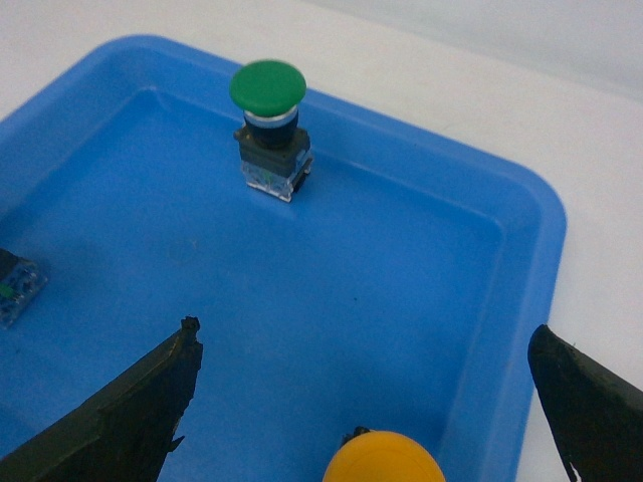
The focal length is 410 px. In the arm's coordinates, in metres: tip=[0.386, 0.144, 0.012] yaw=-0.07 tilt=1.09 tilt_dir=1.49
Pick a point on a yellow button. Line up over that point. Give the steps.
Yellow button: pixel (384, 457)
Where the gripper would land: (342, 419)
Error right in the picture ≈ 0.009 m
Error up in the picture ≈ -0.021 m
Picture right, in the arm's axes = (cos(yaw), sin(yaw)) = (cos(-0.07), sin(-0.07)) = (0.998, -0.070)
Picture up, in the arm's axes = (-sin(yaw), cos(yaw)) = (0.070, 0.998)
Move = error right × picture right + error up × picture up = 0.009 × (0.998, -0.070) + (-0.021) × (0.070, 0.998) = (0.008, -0.022) m
Target = tip + move = (0.386, 0.144) + (0.008, -0.022) = (0.394, 0.122) m
Length of the move = √(0.008² + (-0.022)²) = 0.023 m
Lined up before the move (within 0.02 m)? 0.023 ≥ 0.02, so no
